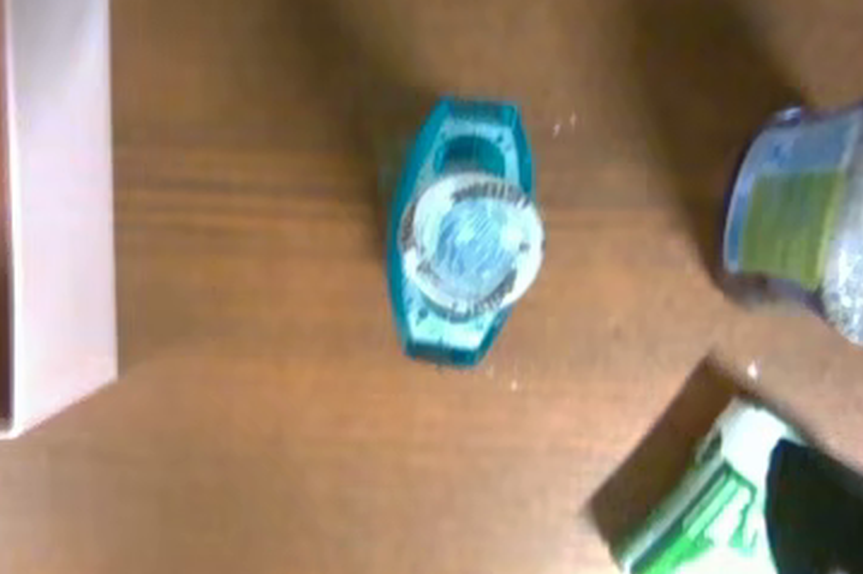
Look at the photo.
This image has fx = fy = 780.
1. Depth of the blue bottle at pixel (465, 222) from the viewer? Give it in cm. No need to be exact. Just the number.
16
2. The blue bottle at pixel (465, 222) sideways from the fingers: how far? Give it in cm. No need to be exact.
right by 3
